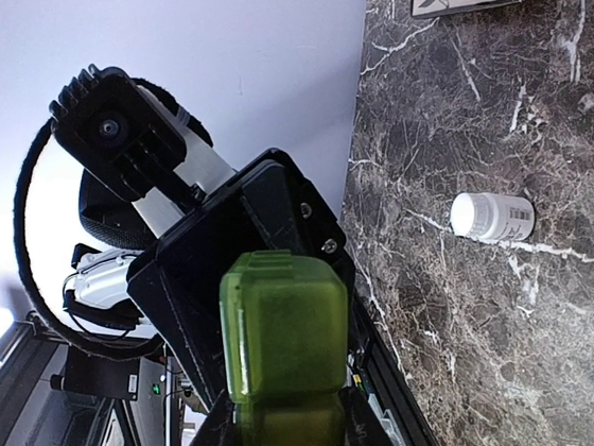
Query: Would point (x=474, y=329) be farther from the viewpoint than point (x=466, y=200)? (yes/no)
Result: yes
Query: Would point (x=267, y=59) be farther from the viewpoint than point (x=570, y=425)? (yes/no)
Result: yes
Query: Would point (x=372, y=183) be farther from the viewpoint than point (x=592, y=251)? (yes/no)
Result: yes
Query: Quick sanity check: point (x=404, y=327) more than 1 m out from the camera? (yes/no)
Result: no
